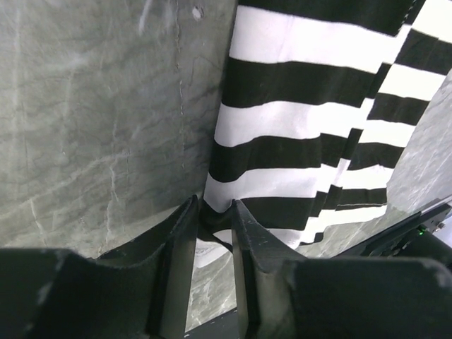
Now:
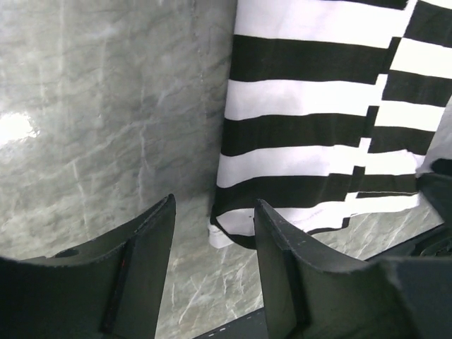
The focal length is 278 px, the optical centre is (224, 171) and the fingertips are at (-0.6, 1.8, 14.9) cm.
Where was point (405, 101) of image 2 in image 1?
[382, 119]
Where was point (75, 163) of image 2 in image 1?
[33, 201]
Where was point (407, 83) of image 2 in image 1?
[386, 104]
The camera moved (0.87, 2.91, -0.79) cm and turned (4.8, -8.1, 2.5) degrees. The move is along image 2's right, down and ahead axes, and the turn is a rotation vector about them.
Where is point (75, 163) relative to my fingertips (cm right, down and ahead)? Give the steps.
Match in image 1: (33, 201)
Lens distortion: small
With the camera's turn undone = (33, 201) rotated by (-4.8, 8.1, -2.5) degrees = (86, 228)
Disparity in y = 228 − 163 = 65 px
Pixels from centre = 228 − 171 = 57 px
Depth = (focal length × move down − pixels from centre × move ahead) ÷ disparity = (278 × 2.91 − 57 × (-0.79)) ÷ 65 = (808.98 − (-45.03)) ÷ 65 = 854.01 ÷ 65 = 13.1 cm
Right of the camera = (x − centre x) × depth ÷ focal length = (75 − 224) × 13.1 ÷ 278 = -7.0 cm
Down from the camera = (y − centre y) × depth ÷ focal length = (163 − 171) × 13.1 ÷ 278 = -0.4 cm
Offset = (right, down, depth) − fingertips = (-7.0, -0.4, 13.1) − (-0.6, 1.8, 14.9) = (-6.4, -2.2, -1.8) cm
Would the fingertips close on that exact spot? no
